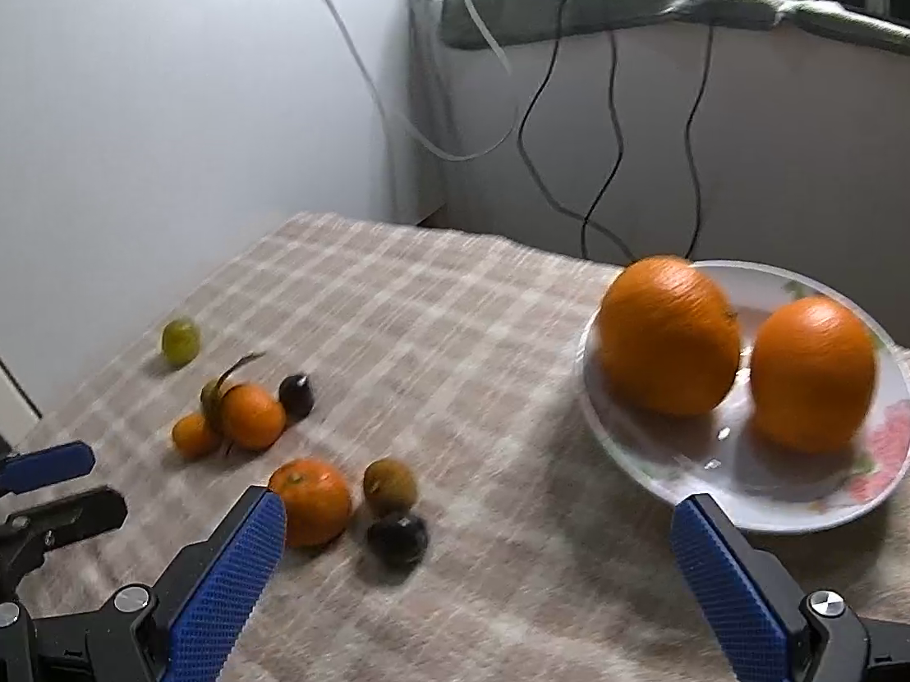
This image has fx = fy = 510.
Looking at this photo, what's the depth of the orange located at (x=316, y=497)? Looks like 7.9 inches.
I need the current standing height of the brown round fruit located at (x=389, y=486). Its top is 0.8 inches up.
